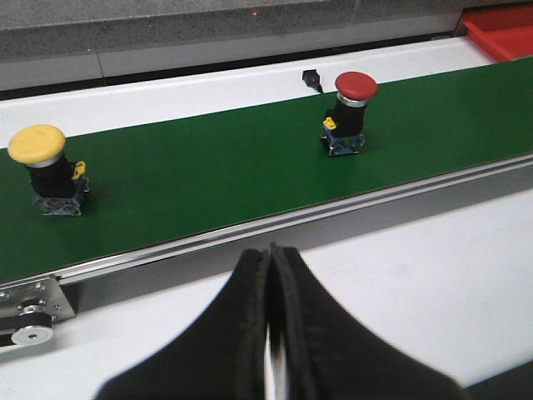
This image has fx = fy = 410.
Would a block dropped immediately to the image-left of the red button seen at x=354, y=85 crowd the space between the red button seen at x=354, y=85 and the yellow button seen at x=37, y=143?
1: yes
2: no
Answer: 1: yes
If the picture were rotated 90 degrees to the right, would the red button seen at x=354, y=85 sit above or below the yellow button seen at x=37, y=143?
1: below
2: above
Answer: 1: below
